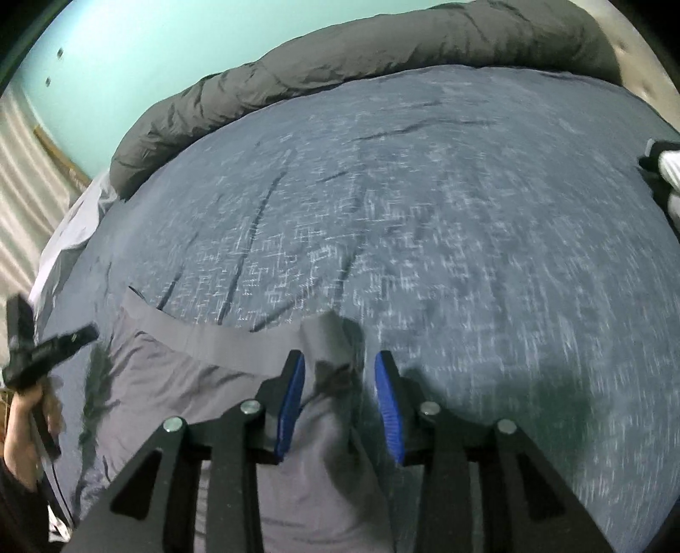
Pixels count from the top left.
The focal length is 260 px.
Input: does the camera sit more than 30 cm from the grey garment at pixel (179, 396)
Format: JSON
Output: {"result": false}
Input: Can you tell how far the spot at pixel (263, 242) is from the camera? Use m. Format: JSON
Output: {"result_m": 0.243}
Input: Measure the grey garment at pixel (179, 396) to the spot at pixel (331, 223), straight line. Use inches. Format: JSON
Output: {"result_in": 8.0}
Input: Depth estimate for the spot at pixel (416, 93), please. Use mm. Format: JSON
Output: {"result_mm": 347}
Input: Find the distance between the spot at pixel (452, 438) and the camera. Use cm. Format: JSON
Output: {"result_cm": 6.2}
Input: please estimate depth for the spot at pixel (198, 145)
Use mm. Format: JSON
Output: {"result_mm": 597}
